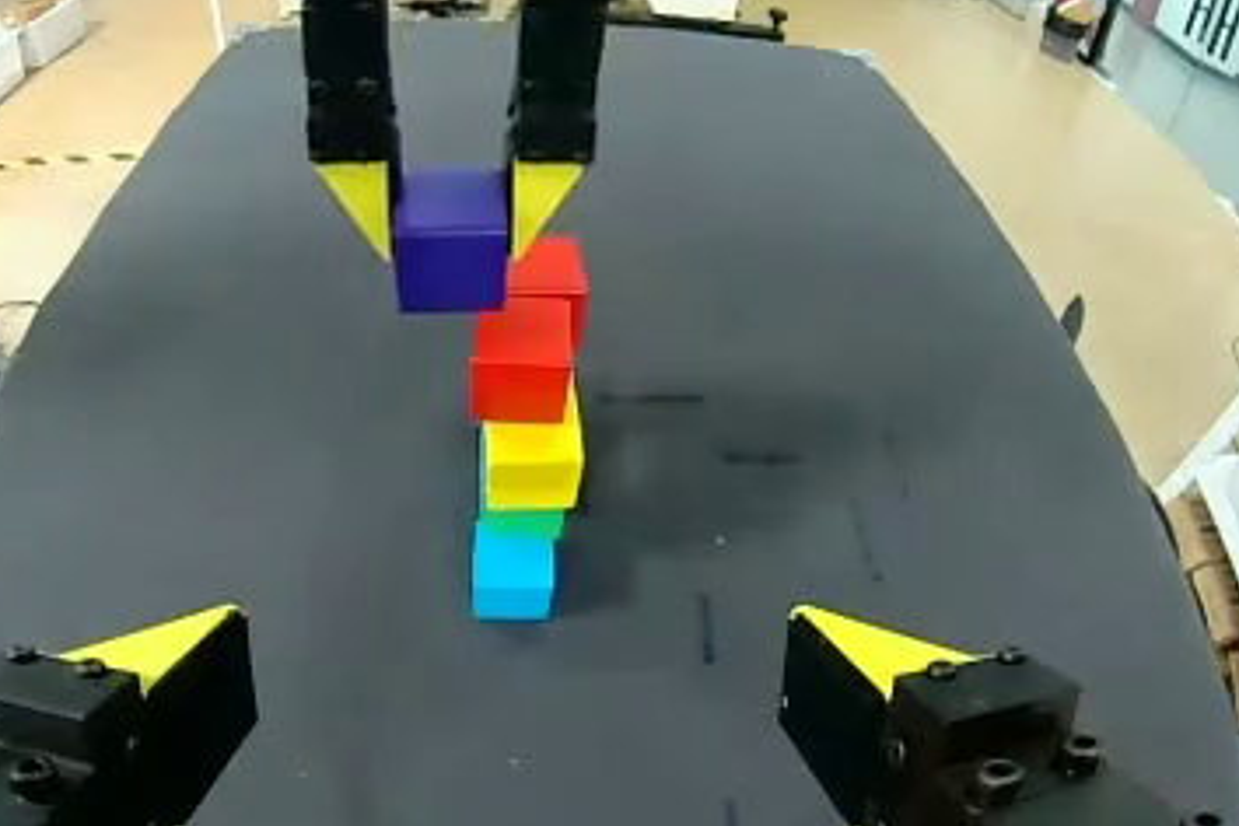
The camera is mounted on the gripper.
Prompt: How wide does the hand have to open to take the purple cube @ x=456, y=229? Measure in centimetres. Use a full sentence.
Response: The purple cube @ x=456, y=229 is roughly 3.0 centimetres across.

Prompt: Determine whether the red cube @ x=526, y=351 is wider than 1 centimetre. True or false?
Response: true

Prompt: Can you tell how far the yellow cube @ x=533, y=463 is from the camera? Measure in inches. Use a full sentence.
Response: The range from the camera to the yellow cube @ x=533, y=463 is 9.2 inches.

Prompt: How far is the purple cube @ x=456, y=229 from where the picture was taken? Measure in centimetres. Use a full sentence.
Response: Looking through the camera, the purple cube @ x=456, y=229 is about 19.1 centimetres away.

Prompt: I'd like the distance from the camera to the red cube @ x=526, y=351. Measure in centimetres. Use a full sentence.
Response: Seen from the camera, the red cube @ x=526, y=351 lies at a depth of 22.6 centimetres.

